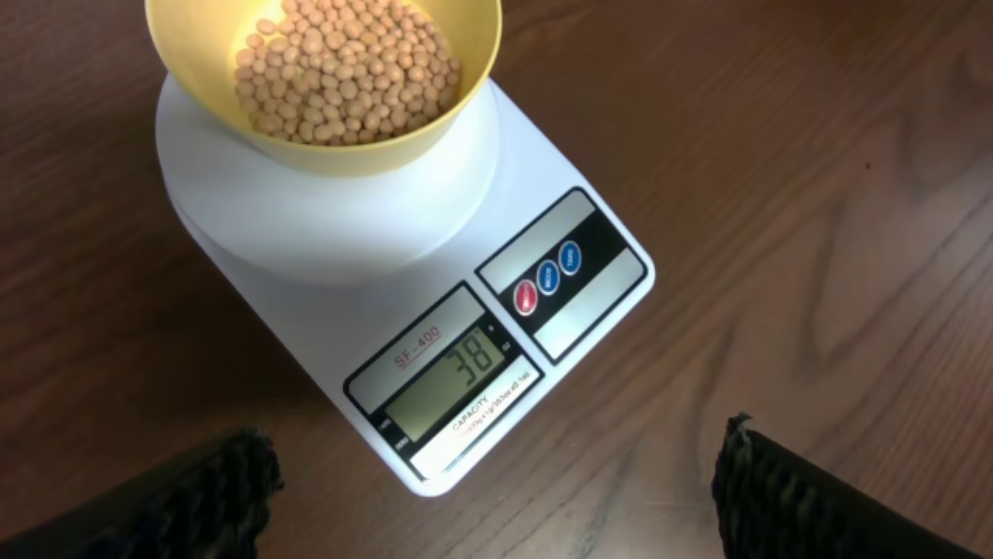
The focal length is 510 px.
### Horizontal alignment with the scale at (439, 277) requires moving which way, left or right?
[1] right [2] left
[2]

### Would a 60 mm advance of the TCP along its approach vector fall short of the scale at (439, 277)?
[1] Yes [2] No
[1]

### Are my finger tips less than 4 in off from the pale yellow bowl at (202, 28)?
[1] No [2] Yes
[1]

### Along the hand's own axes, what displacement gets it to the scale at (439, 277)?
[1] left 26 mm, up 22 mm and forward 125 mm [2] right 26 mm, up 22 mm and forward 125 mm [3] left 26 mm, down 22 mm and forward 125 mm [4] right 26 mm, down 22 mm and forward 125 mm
[3]

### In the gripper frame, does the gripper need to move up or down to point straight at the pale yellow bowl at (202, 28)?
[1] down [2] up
[2]

